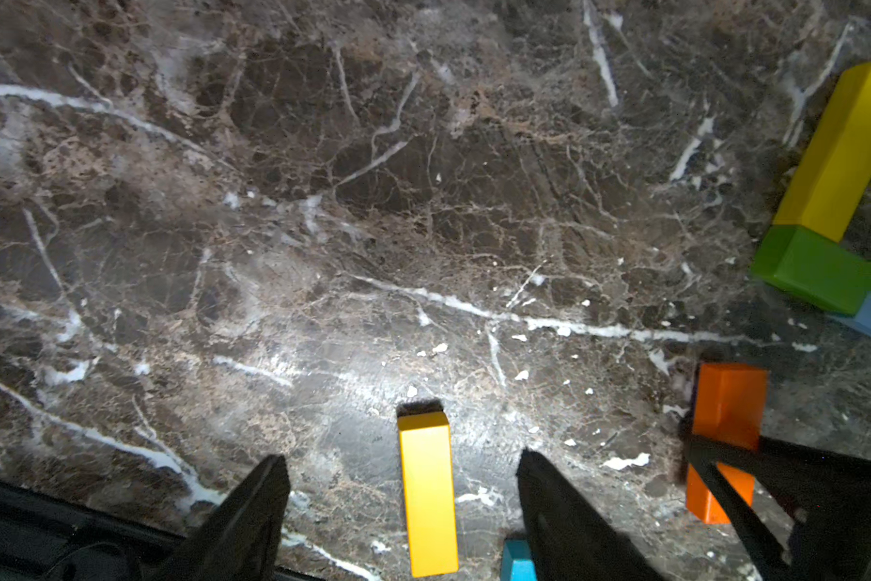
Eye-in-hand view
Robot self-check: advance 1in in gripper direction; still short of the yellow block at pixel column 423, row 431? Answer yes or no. yes
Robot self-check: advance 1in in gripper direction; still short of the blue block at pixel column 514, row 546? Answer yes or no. yes
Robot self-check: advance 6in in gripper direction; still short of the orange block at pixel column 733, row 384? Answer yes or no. no
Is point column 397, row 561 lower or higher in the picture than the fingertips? lower
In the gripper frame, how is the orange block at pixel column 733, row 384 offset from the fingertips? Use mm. right by 195mm, then down by 47mm, then forward by 81mm
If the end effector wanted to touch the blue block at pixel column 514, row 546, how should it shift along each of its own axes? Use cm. right by 7cm, then down by 15cm, then forward by 5cm
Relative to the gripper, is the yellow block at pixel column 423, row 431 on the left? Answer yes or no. no
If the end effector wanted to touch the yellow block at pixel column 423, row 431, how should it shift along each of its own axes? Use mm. right by 14mm, then down by 66mm, then forward by 68mm
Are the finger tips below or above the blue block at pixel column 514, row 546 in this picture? above
